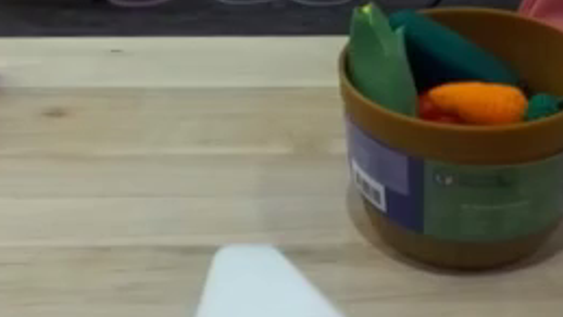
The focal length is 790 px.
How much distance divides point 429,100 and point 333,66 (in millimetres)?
217

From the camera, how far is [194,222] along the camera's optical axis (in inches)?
18.91

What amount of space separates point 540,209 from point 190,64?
0.345m

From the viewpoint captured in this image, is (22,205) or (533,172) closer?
(533,172)

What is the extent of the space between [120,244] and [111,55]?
0.245 meters

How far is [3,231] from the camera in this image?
494 millimetres

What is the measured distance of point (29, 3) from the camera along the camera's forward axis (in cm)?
323.4

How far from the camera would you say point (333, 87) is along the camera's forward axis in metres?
0.599

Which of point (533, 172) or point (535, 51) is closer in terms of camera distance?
point (533, 172)

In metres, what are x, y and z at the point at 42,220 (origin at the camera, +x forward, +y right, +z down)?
(0.498, -0.138, 0.036)

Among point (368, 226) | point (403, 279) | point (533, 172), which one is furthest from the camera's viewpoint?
point (368, 226)

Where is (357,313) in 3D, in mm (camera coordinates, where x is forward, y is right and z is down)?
(404, 39, 79)

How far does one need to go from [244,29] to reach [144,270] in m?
2.496

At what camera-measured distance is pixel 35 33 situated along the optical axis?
2.997 meters

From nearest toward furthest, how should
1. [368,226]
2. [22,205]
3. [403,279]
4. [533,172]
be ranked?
[533,172] → [403,279] → [368,226] → [22,205]

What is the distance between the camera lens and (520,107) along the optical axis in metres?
0.392

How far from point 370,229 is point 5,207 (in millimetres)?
222

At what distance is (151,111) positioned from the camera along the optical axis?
23.41 inches

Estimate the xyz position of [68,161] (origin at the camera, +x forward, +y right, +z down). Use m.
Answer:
(0.550, -0.136, 0.002)

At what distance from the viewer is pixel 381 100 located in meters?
0.417

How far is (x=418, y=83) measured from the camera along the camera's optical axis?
0.454 m

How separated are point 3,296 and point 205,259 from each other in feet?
0.339

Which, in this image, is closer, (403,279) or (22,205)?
(403,279)
